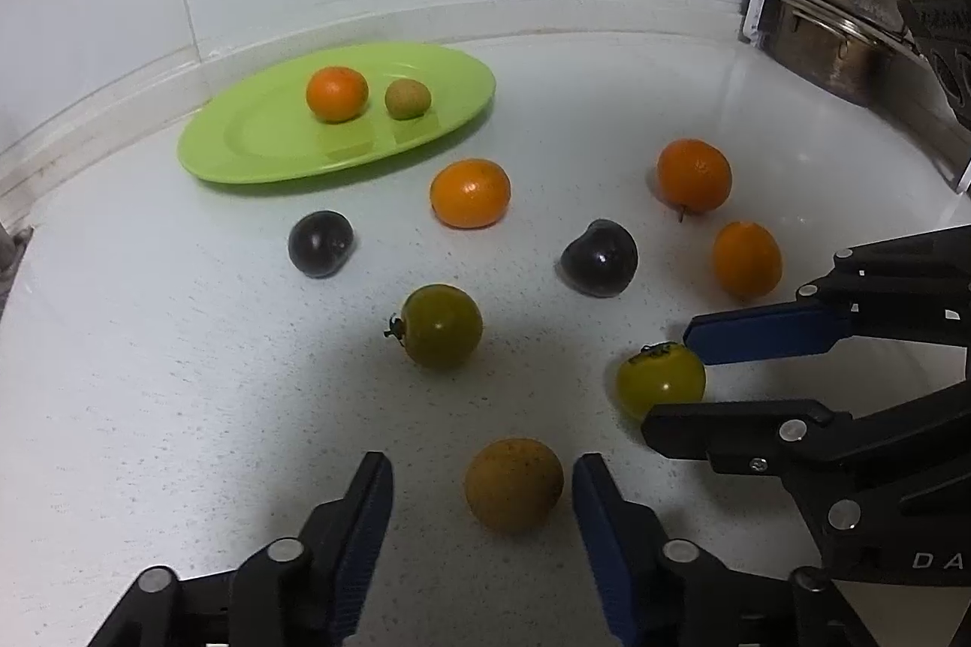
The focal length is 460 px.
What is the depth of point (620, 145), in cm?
26.1
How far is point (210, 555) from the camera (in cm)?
11.8
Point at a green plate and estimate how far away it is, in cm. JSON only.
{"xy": [255, 133], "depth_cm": 26.4}
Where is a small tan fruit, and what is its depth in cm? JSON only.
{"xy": [405, 99], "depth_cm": 25.1}
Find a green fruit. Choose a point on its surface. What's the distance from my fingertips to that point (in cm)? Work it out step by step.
Where the fingertips would meet: at (481, 467), depth ~ 13.1 cm
Green fruit: at (439, 323), depth ~ 14.6 cm
Ahead = object depth - fingertip depth = 14.6 - 13.1 = 1.5 cm
Right of the fingertips ~ -1.3 cm
Down from the fingertips ~ -4.2 cm
Total distance = sqrt(ahead**2 + right**2 + down**2) = sqrt(1.5**2 + (-1.3)**2 + (-4.2)**2) = 4.6 cm
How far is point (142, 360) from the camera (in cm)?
16.1
